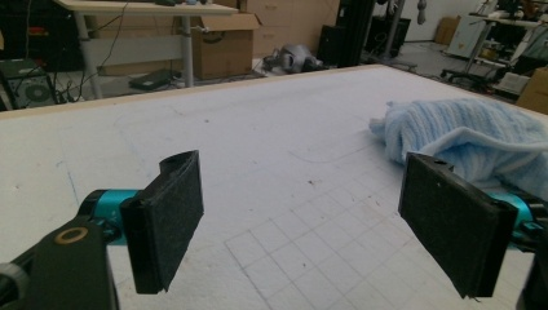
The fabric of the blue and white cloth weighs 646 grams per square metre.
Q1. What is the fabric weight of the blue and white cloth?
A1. 646 grams per square metre

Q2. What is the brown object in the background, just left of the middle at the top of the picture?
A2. A cardboard box

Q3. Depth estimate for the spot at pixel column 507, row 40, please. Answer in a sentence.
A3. The estimated depth of the spot at pixel column 507, row 40 from the camera is 308.3cm.

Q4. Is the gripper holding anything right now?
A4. No, it's empty

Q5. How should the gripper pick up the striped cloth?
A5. Pinch a raised fold of the fabric between the fingers and lift it gently.

